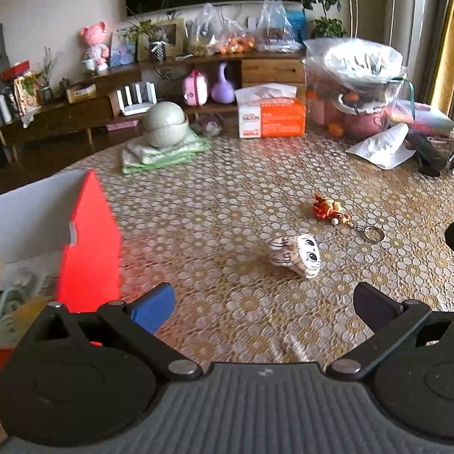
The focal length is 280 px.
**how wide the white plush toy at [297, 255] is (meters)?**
Approximately 0.052 m.

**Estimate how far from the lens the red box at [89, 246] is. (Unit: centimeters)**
Approximately 22.3 cm.

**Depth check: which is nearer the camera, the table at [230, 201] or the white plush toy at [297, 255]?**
The white plush toy.

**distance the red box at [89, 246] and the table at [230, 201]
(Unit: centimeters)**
Approximately 21.1 cm.

